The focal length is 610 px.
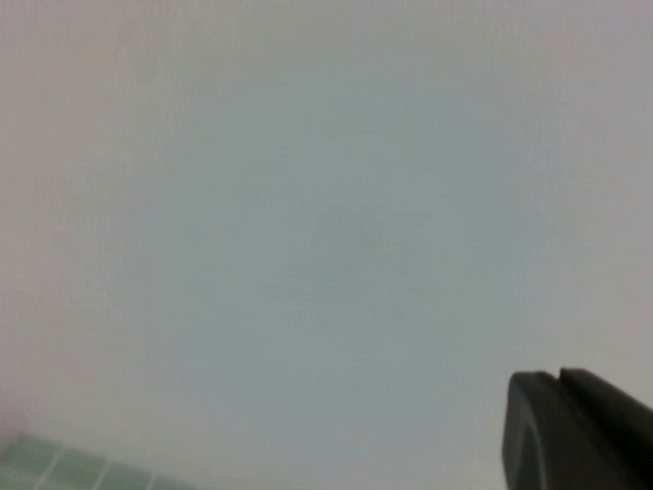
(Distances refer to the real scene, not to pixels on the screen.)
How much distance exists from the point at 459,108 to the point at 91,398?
424 millimetres

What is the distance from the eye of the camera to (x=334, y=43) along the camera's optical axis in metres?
0.40

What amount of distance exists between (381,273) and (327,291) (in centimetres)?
4.7

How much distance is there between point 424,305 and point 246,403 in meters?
0.20

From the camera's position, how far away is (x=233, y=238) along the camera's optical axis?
1.567 ft

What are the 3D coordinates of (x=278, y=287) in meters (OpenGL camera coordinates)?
(-0.036, -0.028, -0.498)

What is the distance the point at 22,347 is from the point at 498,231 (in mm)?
418

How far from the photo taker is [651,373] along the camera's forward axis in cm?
51.8

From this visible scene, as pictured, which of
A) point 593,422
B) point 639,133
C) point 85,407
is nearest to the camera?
point 593,422

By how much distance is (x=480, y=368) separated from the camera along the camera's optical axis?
523 mm

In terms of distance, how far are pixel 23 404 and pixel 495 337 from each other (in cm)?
44.0

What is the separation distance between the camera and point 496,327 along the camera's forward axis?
19.72 inches

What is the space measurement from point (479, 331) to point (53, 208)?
34.8 cm

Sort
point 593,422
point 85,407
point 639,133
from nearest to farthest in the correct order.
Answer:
1. point 593,422
2. point 639,133
3. point 85,407

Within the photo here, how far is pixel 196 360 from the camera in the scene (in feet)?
1.81

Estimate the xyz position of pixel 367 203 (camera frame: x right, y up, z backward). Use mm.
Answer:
(33, 36, -451)

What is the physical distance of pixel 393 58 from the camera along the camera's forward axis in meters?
0.40

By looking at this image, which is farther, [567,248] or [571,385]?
[567,248]

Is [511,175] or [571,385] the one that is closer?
[571,385]

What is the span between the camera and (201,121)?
0.43 m

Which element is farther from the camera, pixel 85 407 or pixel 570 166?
pixel 85 407

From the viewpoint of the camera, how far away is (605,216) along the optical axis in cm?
44.8

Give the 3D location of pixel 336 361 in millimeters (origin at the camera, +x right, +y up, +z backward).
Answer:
(12, -95, -537)
